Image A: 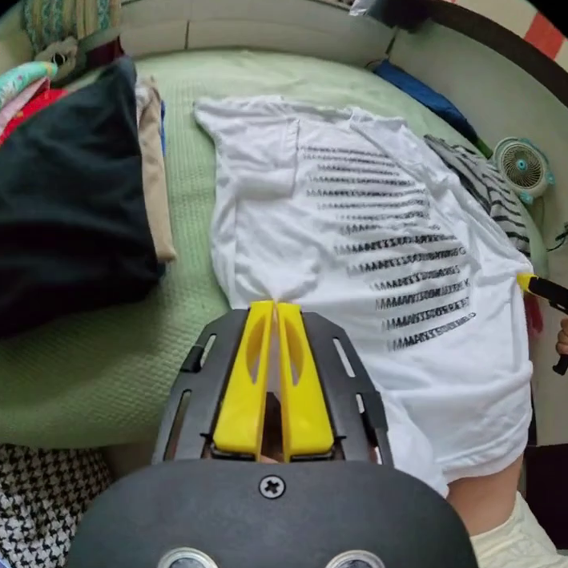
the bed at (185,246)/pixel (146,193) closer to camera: Pixel (146,193)
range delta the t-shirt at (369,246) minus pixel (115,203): 10.4 cm
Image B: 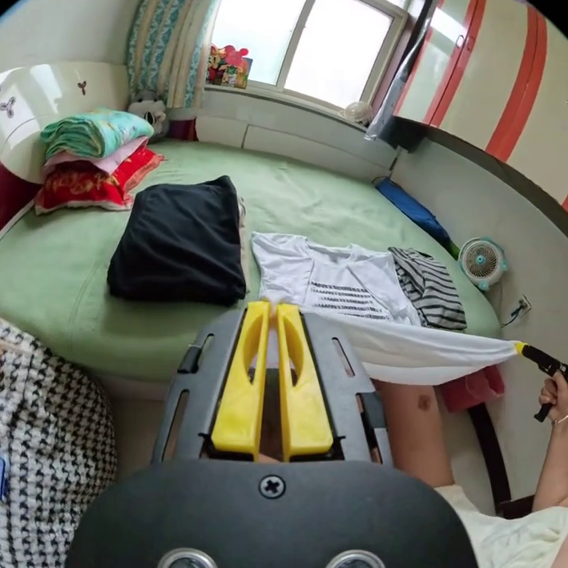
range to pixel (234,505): 3.6 cm
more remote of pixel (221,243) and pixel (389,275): Pixel (389,275)
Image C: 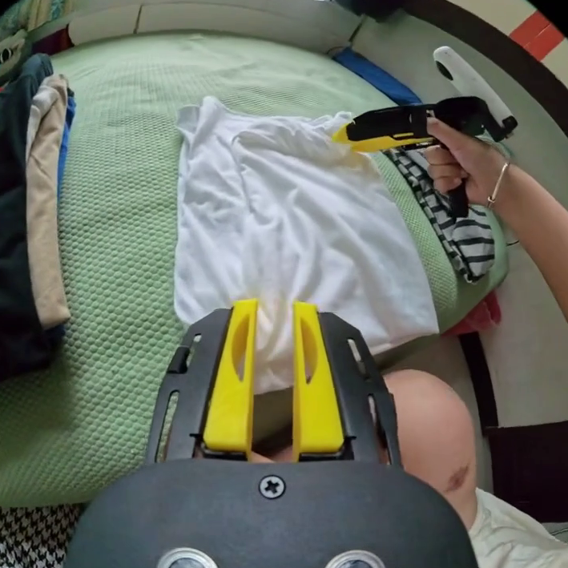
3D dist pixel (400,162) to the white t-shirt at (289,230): 34.1 cm
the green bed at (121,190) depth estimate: 19.0 cm
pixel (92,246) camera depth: 16.2 cm
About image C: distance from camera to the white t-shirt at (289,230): 22.2 cm
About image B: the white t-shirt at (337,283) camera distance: 62.4 cm
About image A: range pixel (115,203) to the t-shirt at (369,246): 27.4 cm
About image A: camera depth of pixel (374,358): 22.3 cm
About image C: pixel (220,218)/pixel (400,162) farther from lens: Pixel (400,162)
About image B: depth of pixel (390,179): 184.4 cm
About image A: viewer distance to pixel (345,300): 23.1 cm
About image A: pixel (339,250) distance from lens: 25.6 cm
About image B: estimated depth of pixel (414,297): 66.1 cm
